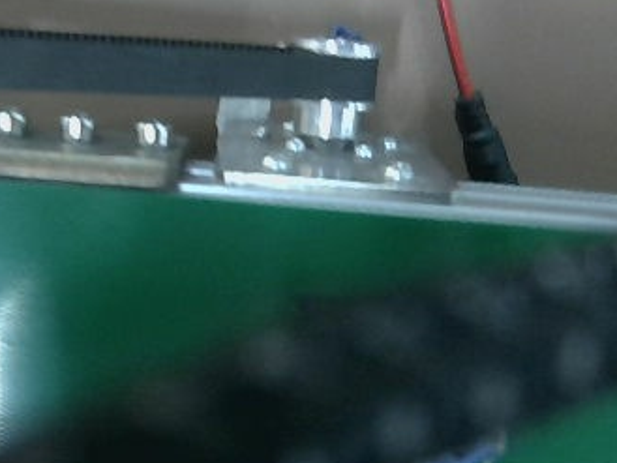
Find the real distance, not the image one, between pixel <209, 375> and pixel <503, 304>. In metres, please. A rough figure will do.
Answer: 0.06 m
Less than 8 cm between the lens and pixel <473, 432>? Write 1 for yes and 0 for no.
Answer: 0
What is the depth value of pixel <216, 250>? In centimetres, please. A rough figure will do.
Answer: 17 cm
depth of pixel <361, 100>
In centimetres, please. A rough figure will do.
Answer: 19 cm
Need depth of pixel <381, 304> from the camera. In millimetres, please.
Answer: 169 mm
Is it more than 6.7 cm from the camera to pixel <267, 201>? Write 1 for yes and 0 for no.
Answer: 1
